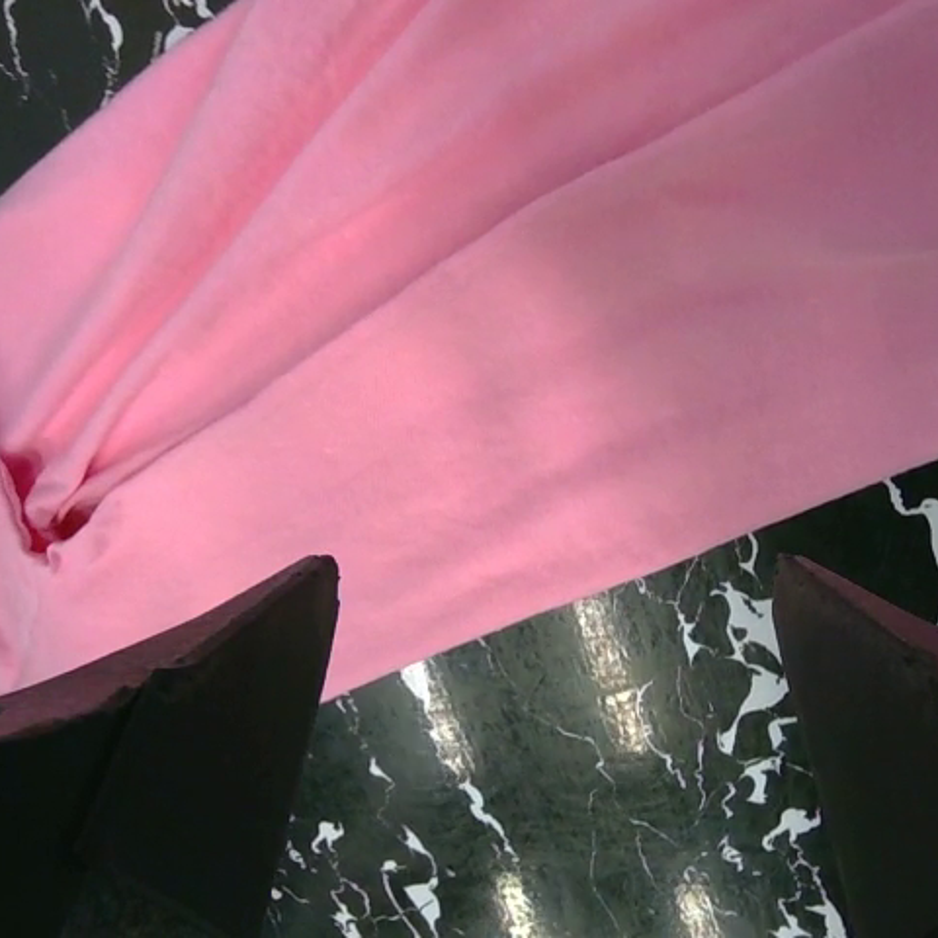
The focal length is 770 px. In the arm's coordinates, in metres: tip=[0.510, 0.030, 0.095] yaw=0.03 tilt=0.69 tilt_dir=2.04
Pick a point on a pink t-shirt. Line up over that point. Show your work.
Pink t-shirt: pixel (612, 294)
Spot straight below the gripper: (643, 481)
Offset right in the image ≈ -0.008 m
Offset up in the image ≈ 0.051 m
Image right, in the arm's axes = (cos(yaw), sin(yaw)) = (cos(0.03), sin(0.03)) = (1.000, 0.030)
Image up, in the arm's axes = (-sin(yaw), cos(yaw)) = (-0.030, 1.000)
Move = offset right * image right + offset up * image up = -0.008 * (1.000, 0.030) + 0.051 * (-0.030, 1.000) = (-0.010, 0.051) m
New position = tip + move = (0.510, 0.030) + (-0.010, 0.051) = (0.500, 0.081) m
Length of the move = sqrt((-0.010)^2 + 0.051^2) = 0.052 m
Lined up before moving (within 0.02 m)? 0.052 >= 0.02, so no
